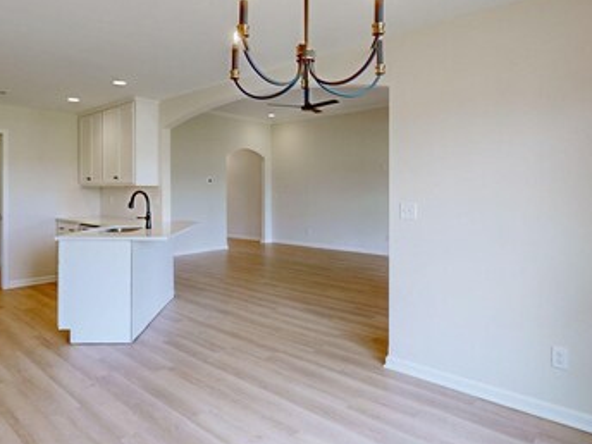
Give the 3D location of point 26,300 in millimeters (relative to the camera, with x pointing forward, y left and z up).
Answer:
(4901, 3125, -893)

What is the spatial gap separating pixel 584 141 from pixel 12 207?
20.1 ft

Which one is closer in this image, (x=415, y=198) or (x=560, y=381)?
(x=560, y=381)

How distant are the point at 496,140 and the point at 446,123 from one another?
335 mm

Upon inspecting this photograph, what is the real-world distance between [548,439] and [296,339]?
1.87 meters

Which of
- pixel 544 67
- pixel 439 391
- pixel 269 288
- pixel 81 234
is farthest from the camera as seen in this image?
pixel 269 288

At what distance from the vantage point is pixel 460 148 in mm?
2808

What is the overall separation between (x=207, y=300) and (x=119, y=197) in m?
2.24

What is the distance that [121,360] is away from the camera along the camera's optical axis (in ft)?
10.7

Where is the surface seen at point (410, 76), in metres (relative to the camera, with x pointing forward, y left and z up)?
(3.00, -0.80, 1.03)

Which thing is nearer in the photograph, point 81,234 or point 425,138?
point 425,138

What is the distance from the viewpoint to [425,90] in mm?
2926

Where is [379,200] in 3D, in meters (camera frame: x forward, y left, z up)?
(7.89, -1.49, 0.42)

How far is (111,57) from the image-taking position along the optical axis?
353 centimetres

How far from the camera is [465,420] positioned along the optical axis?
8.44 feet

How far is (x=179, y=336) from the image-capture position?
3770 millimetres

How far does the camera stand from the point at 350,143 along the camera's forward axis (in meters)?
8.14

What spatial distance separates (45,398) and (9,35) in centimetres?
252

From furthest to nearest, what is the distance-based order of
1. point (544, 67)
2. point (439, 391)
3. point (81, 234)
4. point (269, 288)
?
point (269, 288), point (81, 234), point (439, 391), point (544, 67)

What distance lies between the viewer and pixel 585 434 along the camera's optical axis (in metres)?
2.46

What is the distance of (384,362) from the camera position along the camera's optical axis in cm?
331

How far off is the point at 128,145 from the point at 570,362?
16.0ft

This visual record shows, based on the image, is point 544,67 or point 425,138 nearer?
point 544,67
